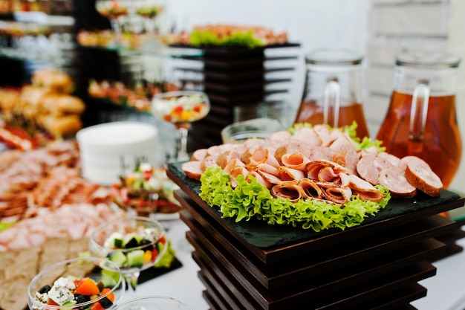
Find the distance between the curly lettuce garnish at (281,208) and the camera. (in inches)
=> approximately 28.4 in
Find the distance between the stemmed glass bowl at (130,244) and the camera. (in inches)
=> approximately 35.7 in
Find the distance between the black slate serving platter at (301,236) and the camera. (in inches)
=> approximately 28.0 in
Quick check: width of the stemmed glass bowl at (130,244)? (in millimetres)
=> approximately 110 mm
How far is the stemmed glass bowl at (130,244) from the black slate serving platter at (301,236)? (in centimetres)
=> approximately 29.9 cm
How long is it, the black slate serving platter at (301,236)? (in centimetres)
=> approximately 32.4 cm
